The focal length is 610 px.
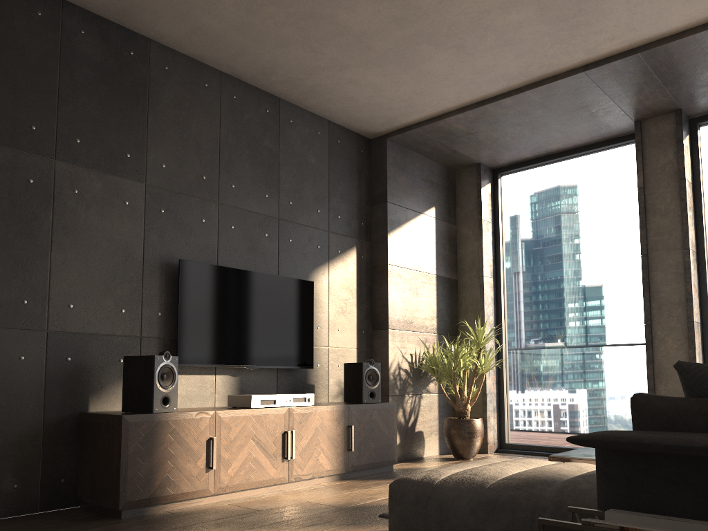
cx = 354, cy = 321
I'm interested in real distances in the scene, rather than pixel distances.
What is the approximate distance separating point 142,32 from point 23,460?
282 centimetres

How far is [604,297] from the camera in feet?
18.9

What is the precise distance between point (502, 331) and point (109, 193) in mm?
4100

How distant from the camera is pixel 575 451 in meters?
3.55

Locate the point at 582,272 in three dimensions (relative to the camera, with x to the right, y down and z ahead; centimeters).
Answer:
(221, -48, 591)

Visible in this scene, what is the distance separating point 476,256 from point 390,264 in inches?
47.5

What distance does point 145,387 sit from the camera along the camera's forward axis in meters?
3.47

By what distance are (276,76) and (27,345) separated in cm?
267

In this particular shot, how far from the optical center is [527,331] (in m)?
6.24

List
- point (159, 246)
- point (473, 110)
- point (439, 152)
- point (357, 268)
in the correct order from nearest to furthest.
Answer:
point (159, 246) → point (473, 110) → point (357, 268) → point (439, 152)

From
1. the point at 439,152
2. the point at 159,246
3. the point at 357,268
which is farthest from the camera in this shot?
the point at 439,152

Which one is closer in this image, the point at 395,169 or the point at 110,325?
the point at 110,325

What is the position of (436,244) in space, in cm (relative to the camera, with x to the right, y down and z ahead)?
(85, -79, 627)

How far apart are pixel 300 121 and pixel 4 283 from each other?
9.11ft

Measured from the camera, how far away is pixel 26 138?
3.50 meters

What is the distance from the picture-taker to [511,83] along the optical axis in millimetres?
4799

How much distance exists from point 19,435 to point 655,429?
3.17 meters

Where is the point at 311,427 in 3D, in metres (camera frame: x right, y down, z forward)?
(-0.30, 0.75, 4.32)

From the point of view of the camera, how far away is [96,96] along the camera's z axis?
3837mm

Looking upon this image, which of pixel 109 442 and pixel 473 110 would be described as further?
pixel 473 110

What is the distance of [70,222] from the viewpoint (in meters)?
3.66

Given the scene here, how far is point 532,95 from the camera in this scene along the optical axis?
4.89 metres

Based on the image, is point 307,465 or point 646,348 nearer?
point 307,465
